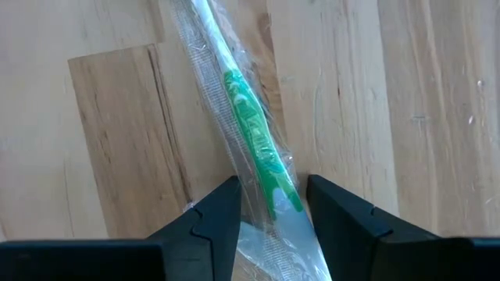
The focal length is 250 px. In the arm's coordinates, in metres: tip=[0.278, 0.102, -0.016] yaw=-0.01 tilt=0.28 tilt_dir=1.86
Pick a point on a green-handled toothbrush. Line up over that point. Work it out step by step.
Green-handled toothbrush: at (254, 145)
Where the gripper would land: (279, 183)
Offset right in the image ≈ -0.010 m
Offset up in the image ≈ 0.017 m
Image right, in the arm's axes = (cos(yaw), sin(yaw)) = (cos(-0.01), sin(-0.01)) = (1.000, -0.010)
Image up, in the arm's axes = (-sin(yaw), cos(yaw)) = (0.010, 1.000)
Move = offset right × image right + offset up × image up = -0.010 × (1.000, -0.010) + 0.017 × (0.010, 1.000) = (-0.010, 0.017) m
Target = tip + move = (0.278, 0.102) + (-0.010, 0.017) = (0.268, 0.119) m
Distance to move = √((-0.010)² + 0.017²) = 0.01972 m
Lined up before moving (within 0.02 m)? 0.01972 < 0.02, so yes
